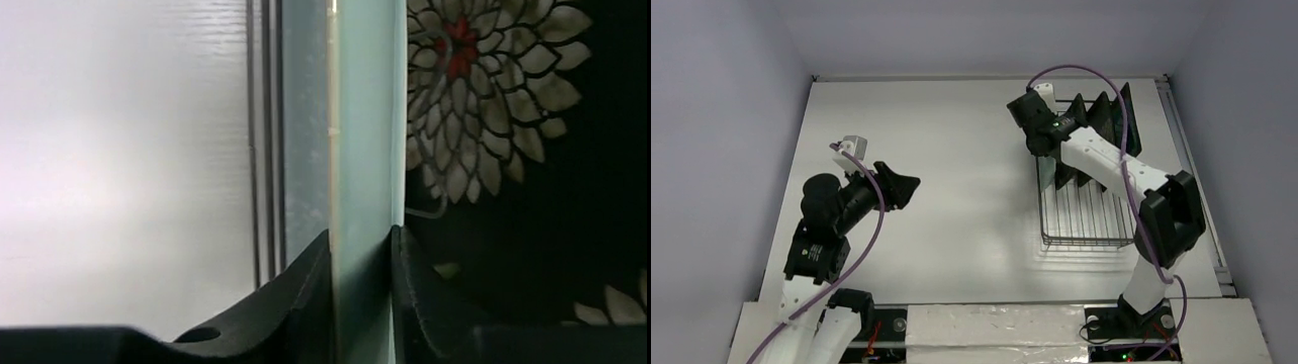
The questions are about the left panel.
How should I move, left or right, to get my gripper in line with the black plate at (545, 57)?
right
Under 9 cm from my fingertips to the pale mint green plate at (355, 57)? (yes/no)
yes
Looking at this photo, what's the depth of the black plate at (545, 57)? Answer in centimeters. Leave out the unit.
17.9
